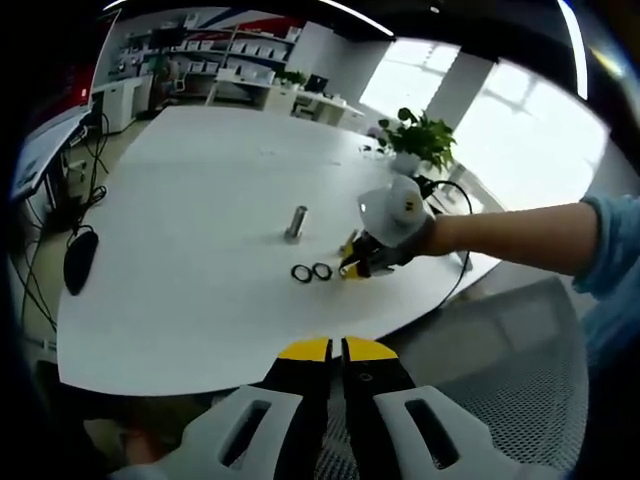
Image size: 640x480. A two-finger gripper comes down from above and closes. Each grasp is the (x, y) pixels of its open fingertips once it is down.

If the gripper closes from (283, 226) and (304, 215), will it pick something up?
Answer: Yes

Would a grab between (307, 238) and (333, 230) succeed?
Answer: No

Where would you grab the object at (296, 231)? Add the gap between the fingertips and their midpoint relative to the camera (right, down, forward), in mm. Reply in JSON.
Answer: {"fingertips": [[283, 221], [310, 227]], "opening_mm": 47, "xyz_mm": [-61, -32, 352]}

